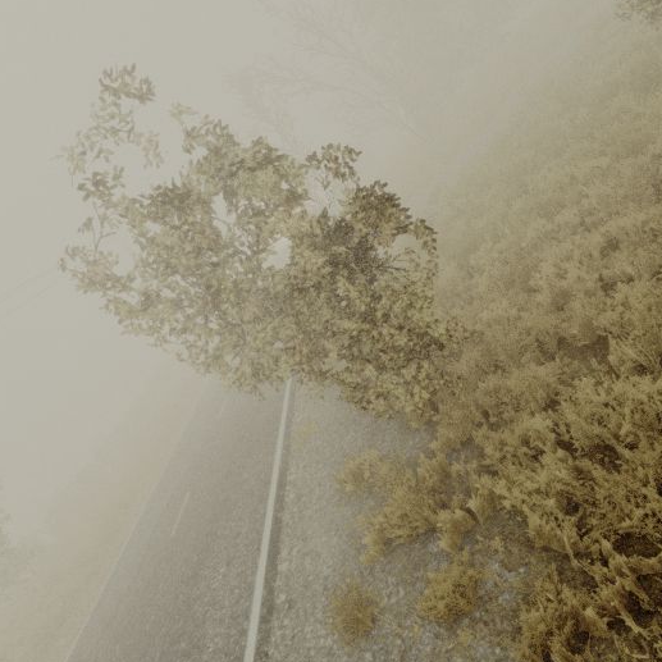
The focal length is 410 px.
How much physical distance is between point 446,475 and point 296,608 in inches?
108

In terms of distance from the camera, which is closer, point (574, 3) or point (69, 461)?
point (574, 3)

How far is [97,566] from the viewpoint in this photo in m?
13.0

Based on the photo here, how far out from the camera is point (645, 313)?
4.22 m

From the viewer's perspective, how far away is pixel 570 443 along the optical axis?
4.48m

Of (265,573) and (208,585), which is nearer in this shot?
(265,573)

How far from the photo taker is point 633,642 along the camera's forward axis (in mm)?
2920

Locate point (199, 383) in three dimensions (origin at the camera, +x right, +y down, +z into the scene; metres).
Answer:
(-8.00, 3.23, 24.50)

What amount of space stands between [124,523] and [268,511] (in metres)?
10.3

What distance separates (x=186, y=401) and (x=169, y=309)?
17.7 m

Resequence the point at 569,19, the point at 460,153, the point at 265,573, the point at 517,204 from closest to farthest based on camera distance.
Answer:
the point at 265,573
the point at 517,204
the point at 460,153
the point at 569,19

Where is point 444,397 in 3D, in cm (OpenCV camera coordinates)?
(172, 102, 617)

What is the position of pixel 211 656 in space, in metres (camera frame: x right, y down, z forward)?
(-1.71, 4.66, 5.52)

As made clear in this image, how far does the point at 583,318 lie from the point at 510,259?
2.11m

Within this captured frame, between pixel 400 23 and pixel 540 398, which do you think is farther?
pixel 400 23

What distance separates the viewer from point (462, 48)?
24.8 meters

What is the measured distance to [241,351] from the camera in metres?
8.19

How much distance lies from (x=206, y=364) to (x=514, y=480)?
5.76m

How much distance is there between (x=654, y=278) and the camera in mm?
5038

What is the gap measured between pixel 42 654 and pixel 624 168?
712 inches

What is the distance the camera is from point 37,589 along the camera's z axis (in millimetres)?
15605

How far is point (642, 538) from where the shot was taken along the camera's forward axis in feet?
11.1

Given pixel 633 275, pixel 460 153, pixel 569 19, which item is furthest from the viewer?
pixel 569 19
